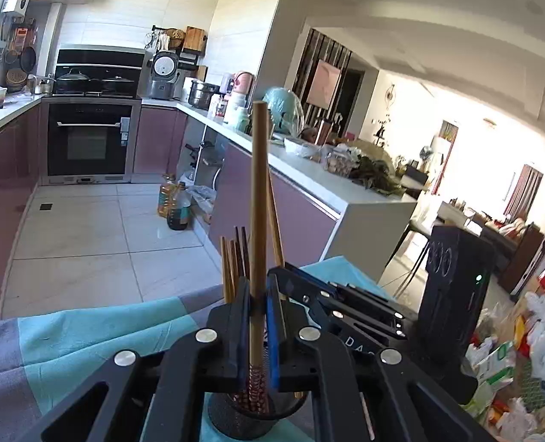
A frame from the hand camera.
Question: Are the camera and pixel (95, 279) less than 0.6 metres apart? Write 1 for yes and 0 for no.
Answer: 0

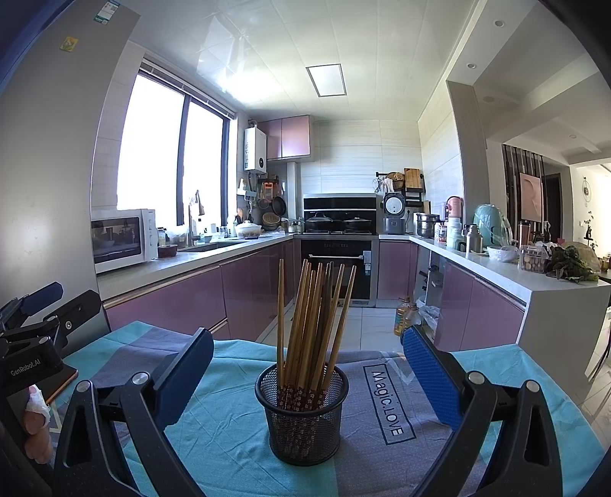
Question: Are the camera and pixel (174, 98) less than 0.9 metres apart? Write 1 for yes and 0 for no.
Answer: 0

